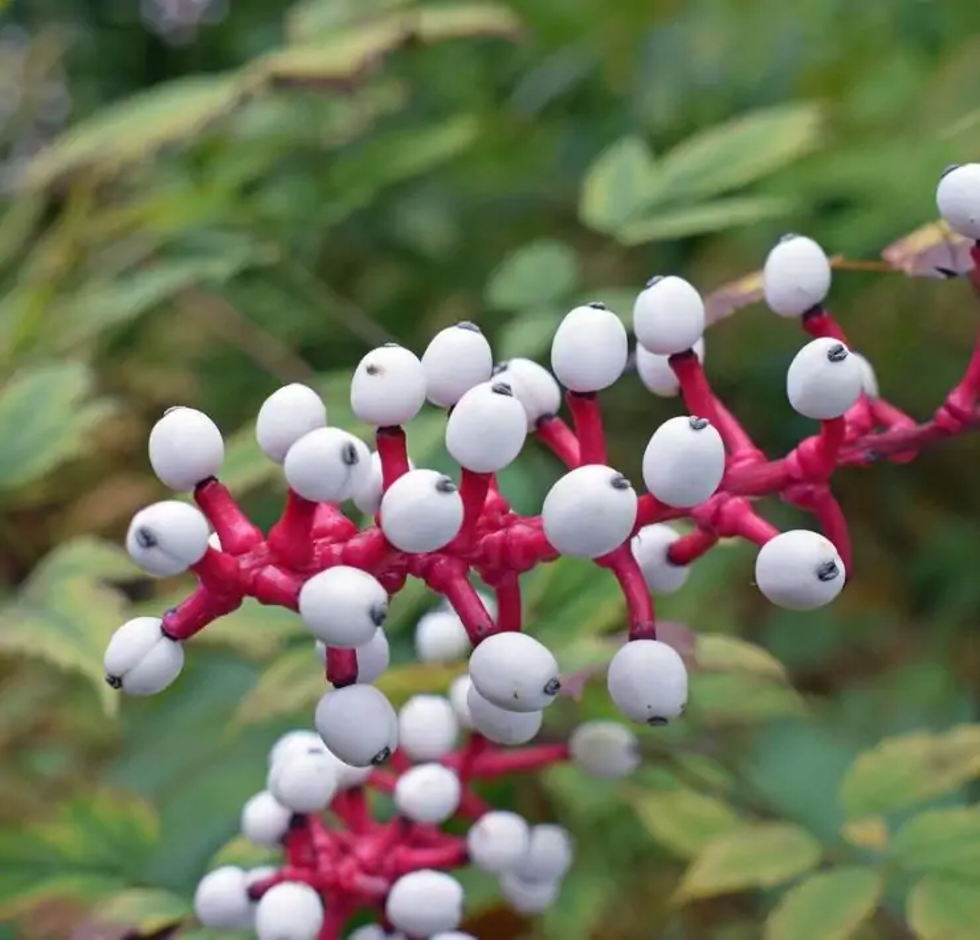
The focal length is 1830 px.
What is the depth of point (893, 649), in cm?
37.1
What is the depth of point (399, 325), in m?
0.372
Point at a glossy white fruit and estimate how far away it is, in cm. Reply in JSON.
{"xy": [589, 511], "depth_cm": 15.8}
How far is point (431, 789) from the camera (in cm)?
19.7
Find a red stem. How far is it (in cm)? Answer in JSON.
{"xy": [588, 426], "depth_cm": 17.1}
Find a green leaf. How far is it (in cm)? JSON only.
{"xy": [135, 126], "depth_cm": 29.7}
